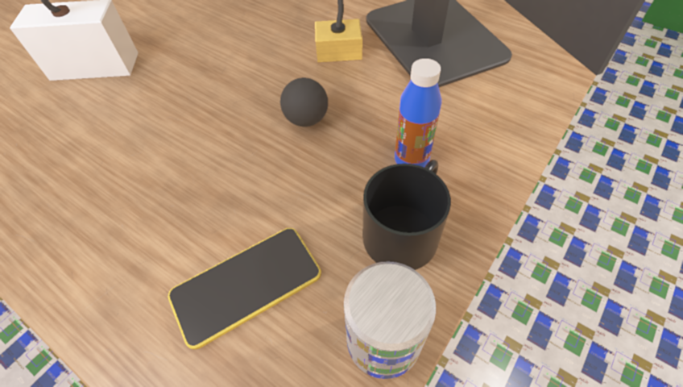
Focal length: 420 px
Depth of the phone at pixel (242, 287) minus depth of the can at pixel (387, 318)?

5.0 in

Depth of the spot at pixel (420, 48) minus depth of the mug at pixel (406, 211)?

6.6 in

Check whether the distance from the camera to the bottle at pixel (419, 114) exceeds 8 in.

yep

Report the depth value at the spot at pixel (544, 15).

18.7 in

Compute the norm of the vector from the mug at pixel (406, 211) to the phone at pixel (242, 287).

8.2 in

